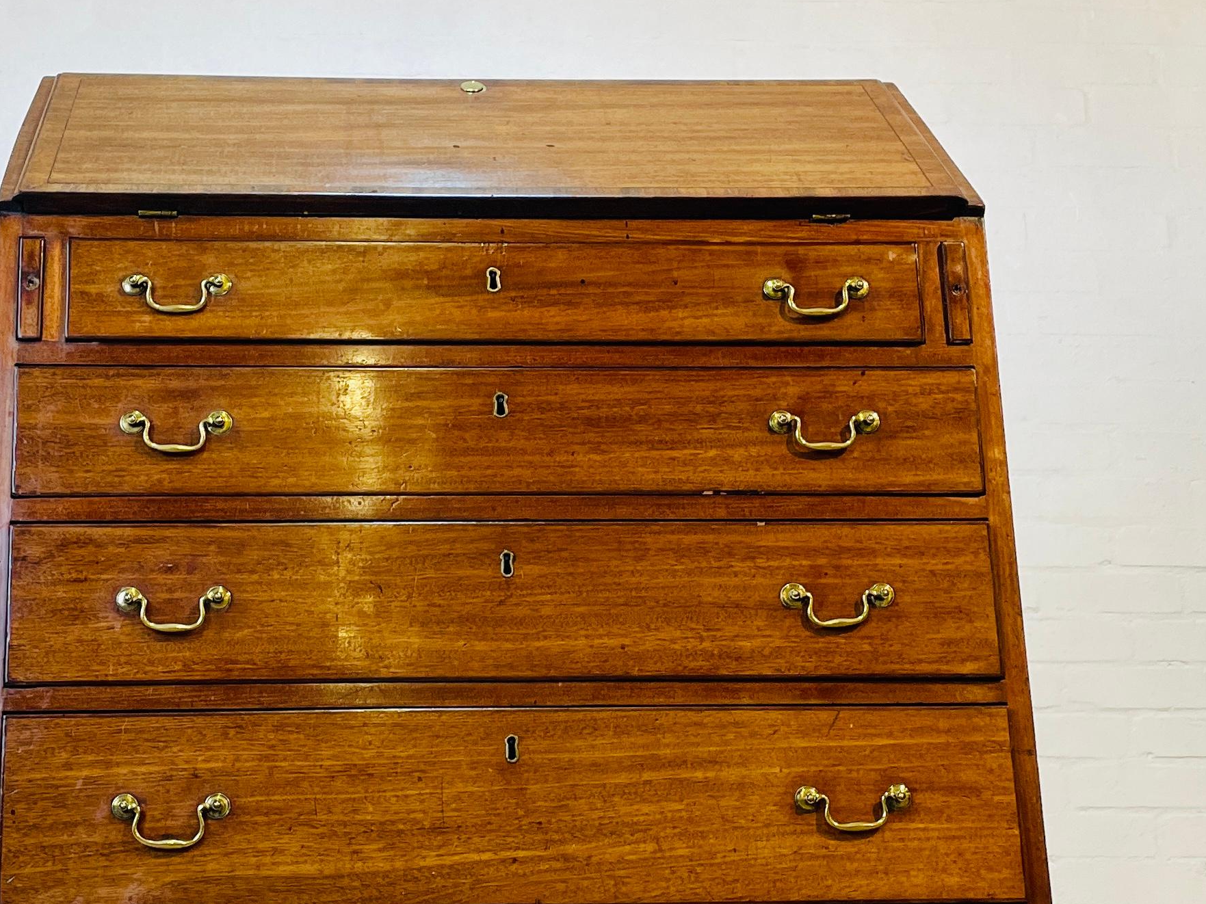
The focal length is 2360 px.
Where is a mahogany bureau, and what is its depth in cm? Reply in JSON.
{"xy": [493, 589], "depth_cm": 210.7}
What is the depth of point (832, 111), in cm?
241.7
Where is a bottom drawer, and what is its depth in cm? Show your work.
Position in the image: (504, 809)
Opposite edges: (7, 817), (1009, 801)
Size in the image = √((1009 − 7)² + (817 − 801)²) = 1002 px
Actual size ≈ 87.8 cm
Distance = focal length × actual size ÷ size in the image = 2360 × 87.8 ÷ 1002 = 206.8 cm
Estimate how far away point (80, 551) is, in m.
2.09
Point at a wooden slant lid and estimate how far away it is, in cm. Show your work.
Position in the image: (482, 145)
Opposite edges: (16, 145), (956, 169)
Size in the image = √((956 − 16)² + (169 − 145)²) = 940 px
Actual size ≈ 91.2 cm
Distance = focal length × actual size ÷ size in the image = 2360 × 91.2 ÷ 940 = 229.0 cm
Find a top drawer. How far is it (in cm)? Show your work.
Position in the image: (496, 288)
Opposite edges: (74, 288), (919, 301)
Size in the image = √((919 − 74)² + (301 − 288)²) = 845 px
Actual size ≈ 78.3 cm
Distance = focal length × actual size ÷ size in the image = 2360 × 78.3 ÷ 845 = 218.7 cm
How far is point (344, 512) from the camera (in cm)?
211.7
